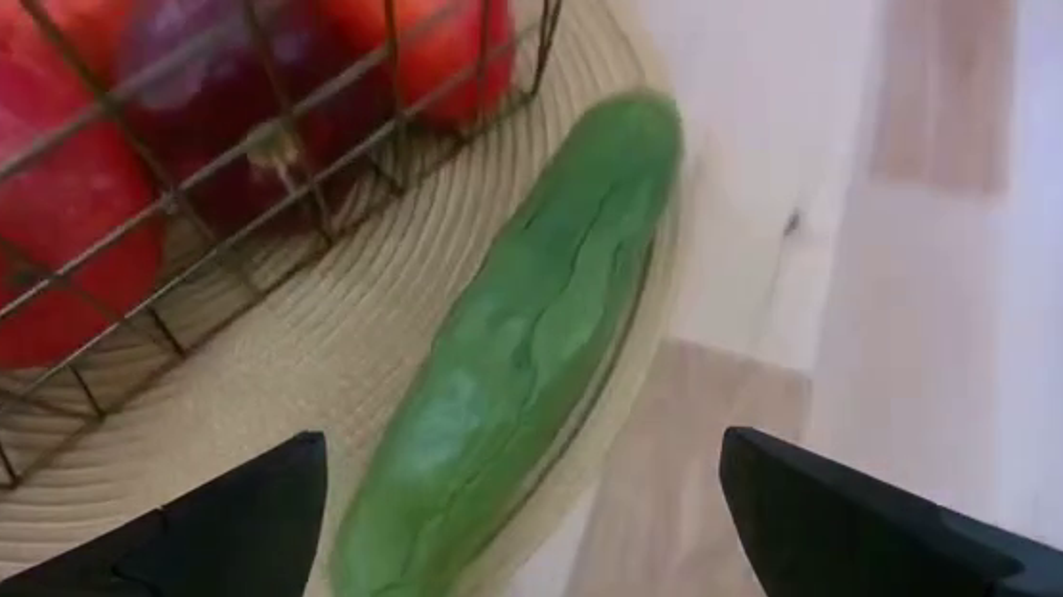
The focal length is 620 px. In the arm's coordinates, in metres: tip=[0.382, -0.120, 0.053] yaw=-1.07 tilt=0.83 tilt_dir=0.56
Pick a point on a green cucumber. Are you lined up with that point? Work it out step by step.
Green cucumber: at (508, 364)
Where the gripper would land if lowered straight down: (520, 523)
Gap right in the picture ≈ -0.003 m
Gap up in the picture ≈ 0.029 m
Picture right, in the arm's axes = (cos(yaw), sin(yaw)) = (cos(-1.07), sin(-1.07)) = (0.480, -0.877)
Picture up, in the arm's axes = (-sin(yaw), cos(yaw)) = (0.877, 0.480)
Move = gap right * picture right + gap up * picture up = -0.003 * (0.480, -0.877) + 0.029 * (0.877, 0.480) = (0.024, 0.017) m
Goal = tip + move = (0.382, -0.120) + (0.024, 0.017) = (0.406, -0.103) m
Distance to move = sqrt(0.024^2 + 0.017^2) = 0.029 m
Lined up (within 0.02 m)? 0.029 >= 0.02, so no
